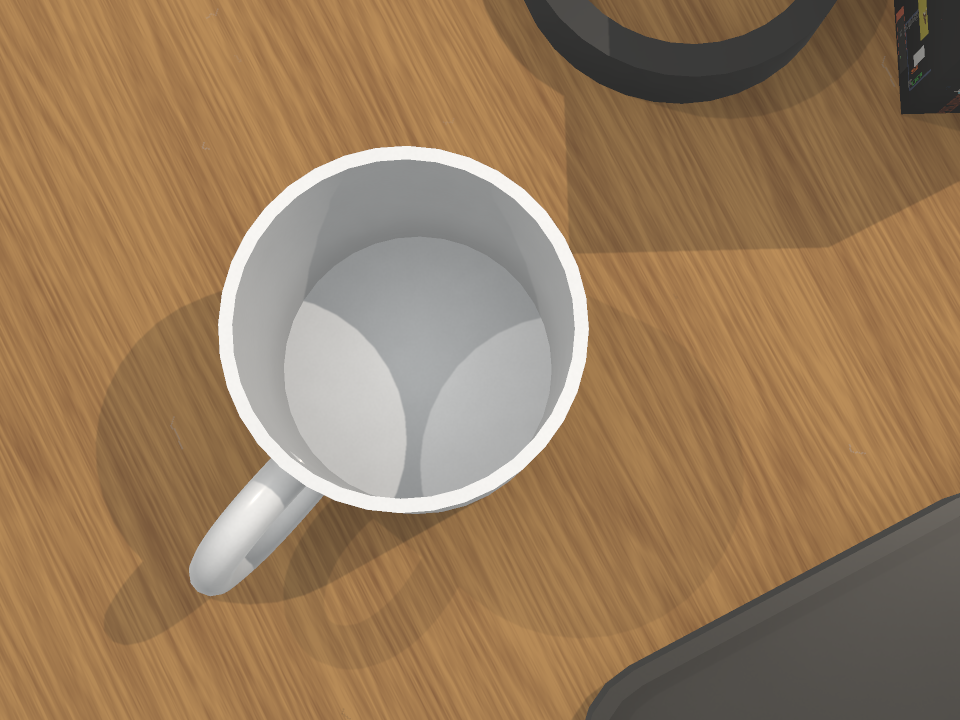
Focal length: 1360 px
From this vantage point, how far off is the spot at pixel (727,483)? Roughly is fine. 0.37 metres.
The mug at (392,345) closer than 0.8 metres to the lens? Yes.
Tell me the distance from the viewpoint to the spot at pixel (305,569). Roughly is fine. 0.37 metres.
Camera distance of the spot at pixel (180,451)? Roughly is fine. 0.37 metres.
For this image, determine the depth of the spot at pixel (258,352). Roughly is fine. 0.33 metres.
